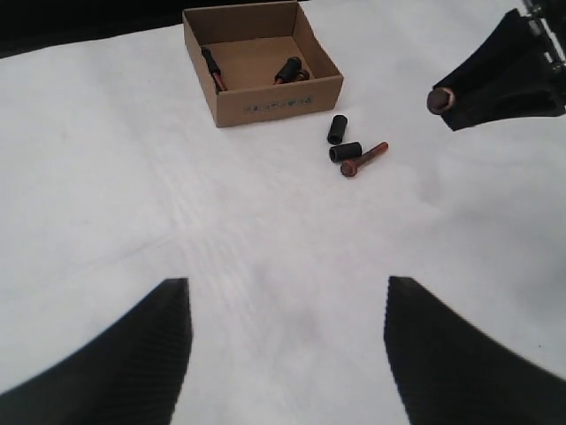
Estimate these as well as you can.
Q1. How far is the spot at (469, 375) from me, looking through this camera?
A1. 7.2 centimetres

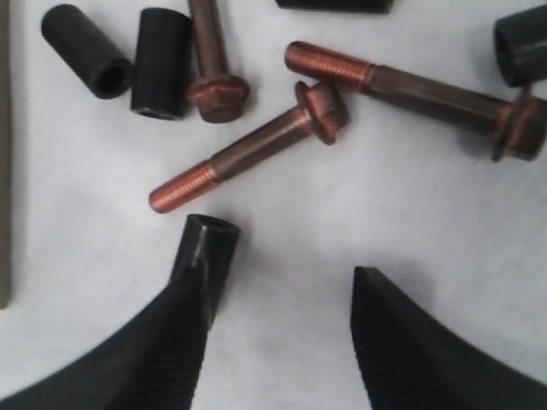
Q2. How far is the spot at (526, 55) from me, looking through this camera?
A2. 11.0 centimetres

